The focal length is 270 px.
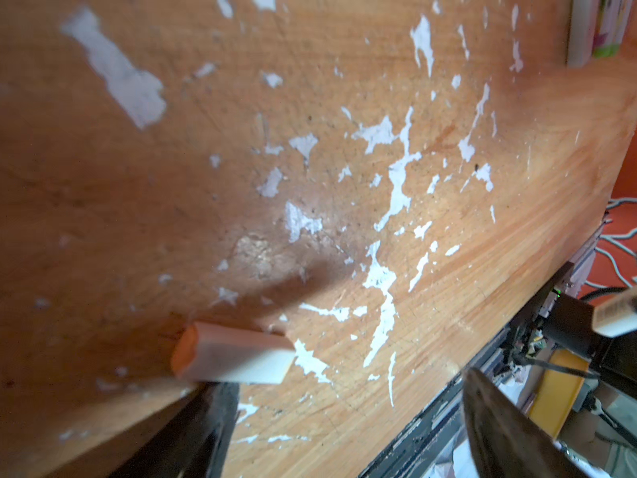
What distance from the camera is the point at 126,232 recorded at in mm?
70

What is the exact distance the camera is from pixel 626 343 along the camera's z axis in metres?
0.262

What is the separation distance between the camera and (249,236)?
0.282 feet

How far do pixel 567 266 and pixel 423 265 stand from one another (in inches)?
15.47

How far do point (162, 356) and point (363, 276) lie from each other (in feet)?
0.257

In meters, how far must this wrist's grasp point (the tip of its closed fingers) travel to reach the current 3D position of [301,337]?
0.026

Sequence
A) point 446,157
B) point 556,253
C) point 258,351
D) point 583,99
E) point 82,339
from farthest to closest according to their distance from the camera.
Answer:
point 556,253 > point 583,99 > point 446,157 > point 258,351 > point 82,339

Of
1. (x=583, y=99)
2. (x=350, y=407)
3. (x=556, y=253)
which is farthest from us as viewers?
(x=556, y=253)

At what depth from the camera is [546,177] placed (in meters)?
0.214

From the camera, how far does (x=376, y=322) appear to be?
14.1 centimetres

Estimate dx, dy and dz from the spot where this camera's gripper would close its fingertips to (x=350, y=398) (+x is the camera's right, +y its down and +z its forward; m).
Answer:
(0.010, 0.035, 0.056)

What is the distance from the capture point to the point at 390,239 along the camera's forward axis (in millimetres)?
125

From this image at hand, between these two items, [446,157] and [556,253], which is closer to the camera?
[446,157]

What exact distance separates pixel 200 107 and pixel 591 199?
0.499 m

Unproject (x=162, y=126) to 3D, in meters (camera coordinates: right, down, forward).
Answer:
(-0.036, -0.024, 0.066)

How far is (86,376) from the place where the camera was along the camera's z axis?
76mm

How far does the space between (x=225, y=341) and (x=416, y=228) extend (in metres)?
0.098

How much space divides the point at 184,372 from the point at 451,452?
37.1cm

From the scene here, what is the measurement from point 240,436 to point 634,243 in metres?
0.740

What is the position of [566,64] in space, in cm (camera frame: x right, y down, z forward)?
(17.4, -11.4, 16.7)

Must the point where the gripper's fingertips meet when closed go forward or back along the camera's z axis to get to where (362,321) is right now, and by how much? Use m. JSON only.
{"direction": "forward", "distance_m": 0.039}

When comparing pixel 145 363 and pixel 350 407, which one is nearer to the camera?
pixel 145 363

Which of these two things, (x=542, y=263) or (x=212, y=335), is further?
(x=542, y=263)

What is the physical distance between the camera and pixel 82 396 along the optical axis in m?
0.078

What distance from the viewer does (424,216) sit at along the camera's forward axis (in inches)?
5.26

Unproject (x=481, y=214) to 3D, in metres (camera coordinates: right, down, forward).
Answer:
(0.110, -0.015, 0.168)

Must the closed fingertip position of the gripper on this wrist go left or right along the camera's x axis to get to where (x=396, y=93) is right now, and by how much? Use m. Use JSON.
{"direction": "right", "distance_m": 0.021}
